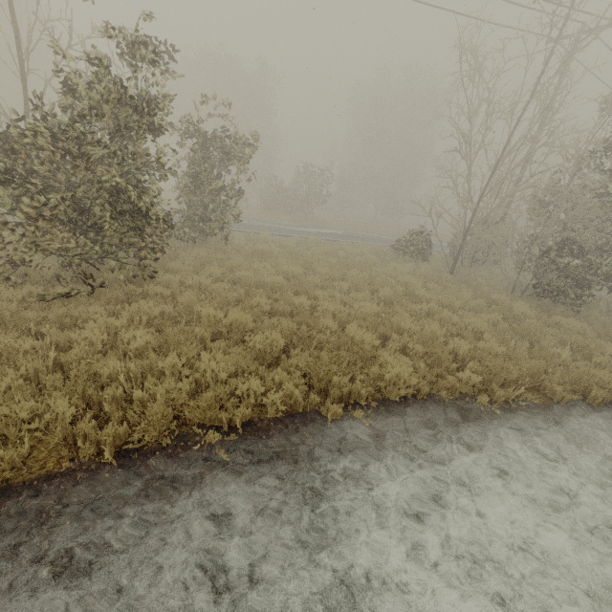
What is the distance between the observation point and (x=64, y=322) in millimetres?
5641

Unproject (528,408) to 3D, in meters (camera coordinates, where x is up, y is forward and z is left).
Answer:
(-2.00, 5.96, -4.33)

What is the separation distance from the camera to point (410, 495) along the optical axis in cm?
391

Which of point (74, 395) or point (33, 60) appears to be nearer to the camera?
point (74, 395)

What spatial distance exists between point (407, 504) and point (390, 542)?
21.7 inches

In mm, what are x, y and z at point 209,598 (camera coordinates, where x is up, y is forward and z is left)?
(-2566, 2688, 844)

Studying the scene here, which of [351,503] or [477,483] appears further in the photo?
[477,483]

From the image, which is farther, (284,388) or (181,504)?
(284,388)

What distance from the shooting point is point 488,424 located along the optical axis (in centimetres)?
539

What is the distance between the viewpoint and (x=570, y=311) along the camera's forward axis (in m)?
12.3

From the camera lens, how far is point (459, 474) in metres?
4.36

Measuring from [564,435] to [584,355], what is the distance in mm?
3911

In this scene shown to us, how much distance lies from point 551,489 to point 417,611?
290cm

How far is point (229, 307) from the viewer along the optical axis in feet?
24.1

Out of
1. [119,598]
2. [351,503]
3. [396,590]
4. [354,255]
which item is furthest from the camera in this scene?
[354,255]

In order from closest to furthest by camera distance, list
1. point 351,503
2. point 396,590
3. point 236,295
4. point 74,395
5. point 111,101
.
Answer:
point 396,590 < point 351,503 < point 74,395 < point 111,101 < point 236,295

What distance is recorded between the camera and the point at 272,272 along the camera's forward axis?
10.4m

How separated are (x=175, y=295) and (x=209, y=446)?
461 centimetres

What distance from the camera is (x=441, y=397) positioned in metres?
5.84

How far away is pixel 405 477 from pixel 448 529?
0.70 meters

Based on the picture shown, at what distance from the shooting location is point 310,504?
11.8 ft
